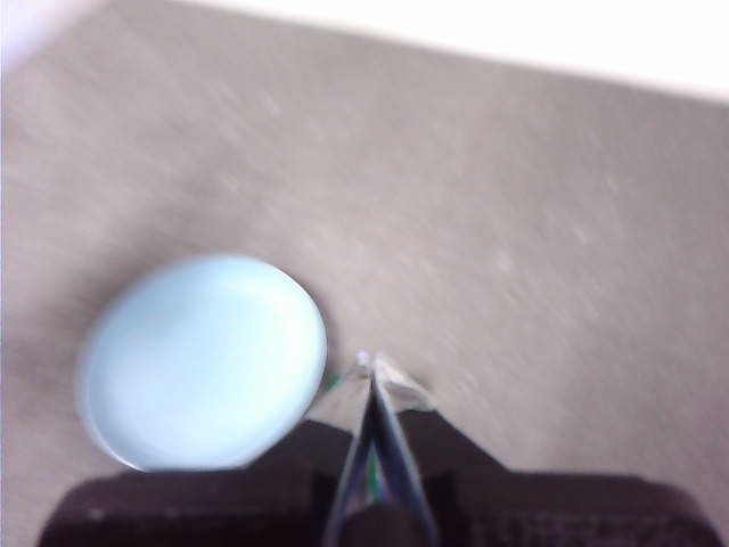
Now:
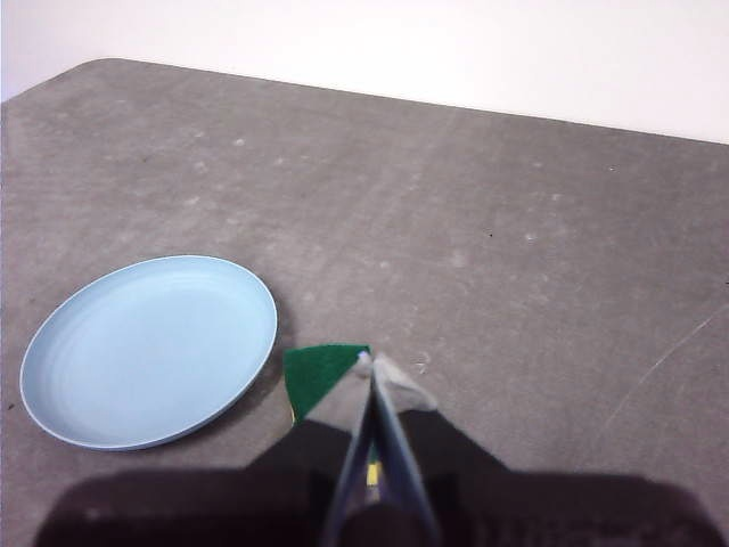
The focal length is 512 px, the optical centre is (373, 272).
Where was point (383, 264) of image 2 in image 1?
[428, 267]
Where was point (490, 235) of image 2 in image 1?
[541, 233]
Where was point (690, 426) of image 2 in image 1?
out of view
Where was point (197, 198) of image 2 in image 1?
[235, 181]
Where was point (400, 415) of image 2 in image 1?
on the gripper
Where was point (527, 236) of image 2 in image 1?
[582, 235]
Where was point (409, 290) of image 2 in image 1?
[455, 298]
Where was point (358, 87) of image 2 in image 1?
[400, 35]
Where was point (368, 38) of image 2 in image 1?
out of view
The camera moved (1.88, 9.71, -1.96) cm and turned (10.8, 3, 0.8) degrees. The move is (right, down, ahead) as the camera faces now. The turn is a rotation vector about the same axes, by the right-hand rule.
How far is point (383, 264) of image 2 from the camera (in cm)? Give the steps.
Same point in image 1: (428, 267)
Lens distortion: small
Without the rotation = (428, 267) rotated by (-10.8, -3, -0.8) degrees = (402, 364)
Parallax in y = 364 - 264 = 100 px
Pixels from centre = 364 - 272 = 92 px
Depth = (focal length × move down - pixels from centre × move ahead) / parallax = (512 × 9.71 - 92 × (-1.96)) / 100 = (4971.52 - (-180.32)) / 100 = 5151.84 / 100 = 51.5 cm
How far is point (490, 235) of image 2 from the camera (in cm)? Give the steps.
Same point in image 1: (541, 233)
Lens distortion: small
Without the rotation = (541, 233) rotated by (-10.8, -3, -0.8) degrees = (512, 328)
Parallax in y = 328 - 235 = 93 px
Pixels from centre = 328 - 272 = 56 px
Depth = (focal length × move down - pixels from centre × move ahead) / parallax = (512 × 9.71 - 56 × (-1.96)) / 93 = (4971.52 - (-109.76)) / 93 = 5081.28 / 93 = 54.6 cm
